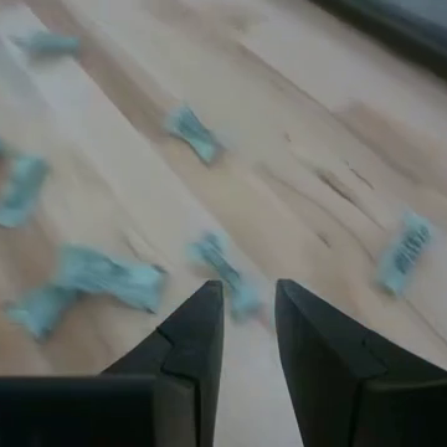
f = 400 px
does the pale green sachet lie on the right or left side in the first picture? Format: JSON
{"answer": "left"}

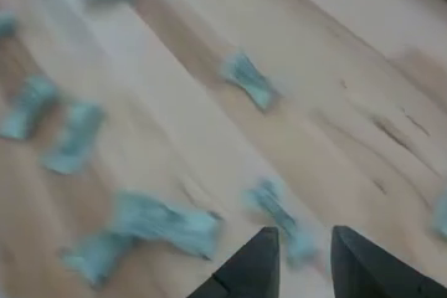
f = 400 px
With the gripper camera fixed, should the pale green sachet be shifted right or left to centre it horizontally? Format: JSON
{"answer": "right"}

